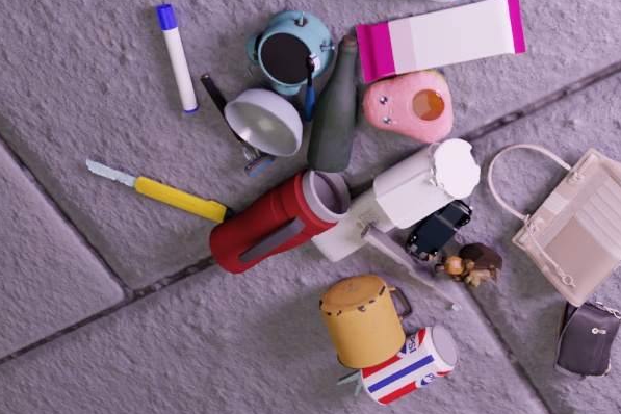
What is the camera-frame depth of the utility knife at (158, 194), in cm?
134.8
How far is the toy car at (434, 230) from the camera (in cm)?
123.6
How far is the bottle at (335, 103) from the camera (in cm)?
116.9
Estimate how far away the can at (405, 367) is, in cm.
134.6
